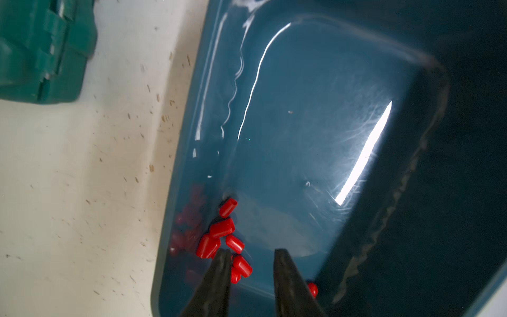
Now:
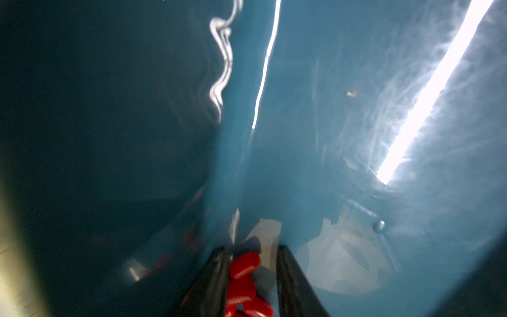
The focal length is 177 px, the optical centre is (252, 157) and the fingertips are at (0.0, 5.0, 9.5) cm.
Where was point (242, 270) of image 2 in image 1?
[226, 209]
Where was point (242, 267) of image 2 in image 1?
[226, 207]
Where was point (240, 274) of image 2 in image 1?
[225, 213]
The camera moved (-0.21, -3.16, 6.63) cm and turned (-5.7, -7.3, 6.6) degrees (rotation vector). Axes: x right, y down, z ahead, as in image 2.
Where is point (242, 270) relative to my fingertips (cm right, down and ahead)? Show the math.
Match in image 1: (226, 209)
Lens distortion: small
Corrected for the turn = (226, 209) rotated by (5.7, 7.3, -6.6) degrees = (254, 191)
Disparity in y = 191 - 270 = -79 px
Pixels from centre = 191 - 157 = 34 px
Depth = (focal length * move down - pixels from centre * move ahead) / disparity = (177 * (-3.16) - 34 * 6.63) / (-79) = (-559.32 - 225.42) / (-79) = -784.74 / (-79) = 9.9 cm
Right of the camera ~ -0.5 cm
Down from the camera ~ 5.9 cm
From the fingertips = (right, down, depth) - fingertips = (-0.5, 5.9, 9.9) - (0.0, 5.0, 9.5) = (-0.5, 0.9, 0.4) cm
Is that point where the fingertips would close? yes
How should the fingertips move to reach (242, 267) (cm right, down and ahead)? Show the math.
Match in image 1: (226, 207)
Lens distortion: small
Corrected for the turn = (226, 207) rotated by (5.7, 7.3, -6.6) degrees = (254, 189)
Disparity in y = 189 - 267 = -78 px
Pixels from centre = 189 - 157 = 32 px
Depth = (focal length * move down - pixels from centre * move ahead) / disparity = (177 * (-3.16) - 32 * 6.63) / (-78) = (-559.32 - 212.16) / (-78) = -771.48 / (-78) = 9.9 cm
Right of the camera ~ -0.5 cm
Down from the camera ~ 5.8 cm
From the fingertips = (right, down, depth) - fingertips = (-0.5, 5.8, 9.9) - (0.0, 5.0, 9.5) = (-0.5, 0.8, 0.4) cm
Is that point where the fingertips would close? yes
